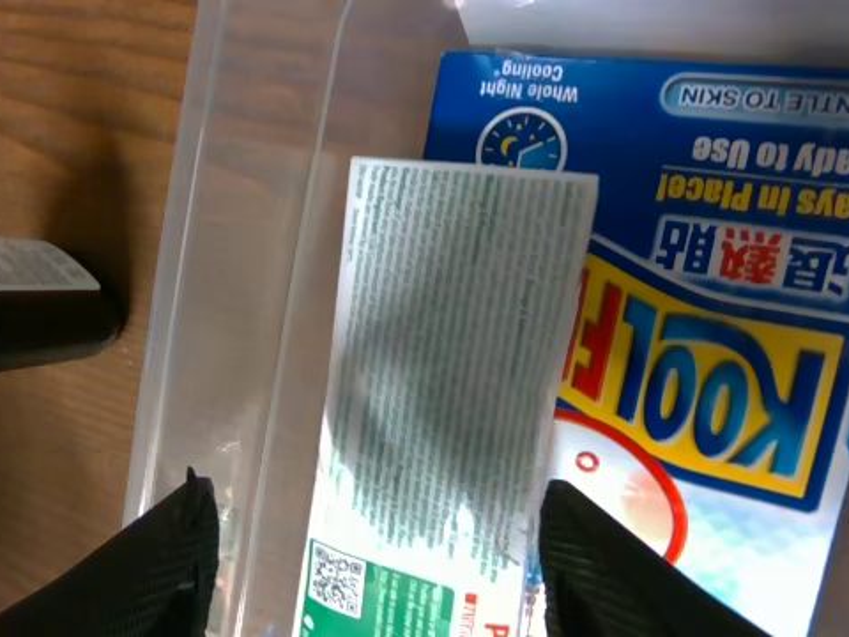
Calculate the gripper-frame translation, excluding approach, that aligns the gripper with the blue packet at x=738, y=354. I need it in m. Return JSON. Count left and up as positive. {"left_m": -0.075, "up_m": 0.014}
if the hand moves 0.02 m straight ahead, does it still fall short of the blue packet at x=738, y=354
Return JSON. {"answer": true}
To point my fingers straight at the green-white box at x=455, y=354, up or down in my image? Return JSON. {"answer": "up"}
